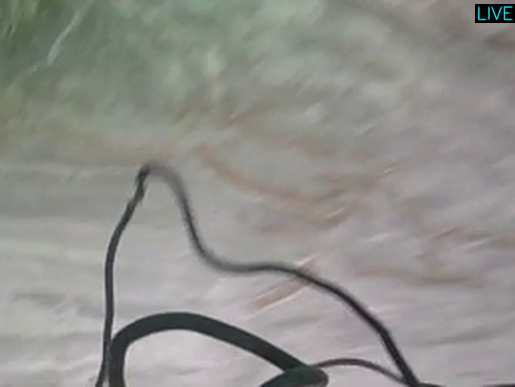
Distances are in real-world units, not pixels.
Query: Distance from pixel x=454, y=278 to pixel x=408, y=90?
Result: Roughly 2.5 inches
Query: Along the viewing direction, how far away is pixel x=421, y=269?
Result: Roughly 10.2 inches
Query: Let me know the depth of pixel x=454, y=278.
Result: Roughly 10.3 inches
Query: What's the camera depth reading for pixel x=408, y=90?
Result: Roughly 10.6 inches
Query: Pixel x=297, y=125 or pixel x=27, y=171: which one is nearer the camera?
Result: Pixel x=27, y=171
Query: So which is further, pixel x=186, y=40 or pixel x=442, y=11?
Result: Pixel x=442, y=11
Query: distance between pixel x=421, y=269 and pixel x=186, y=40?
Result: Roughly 4.1 inches
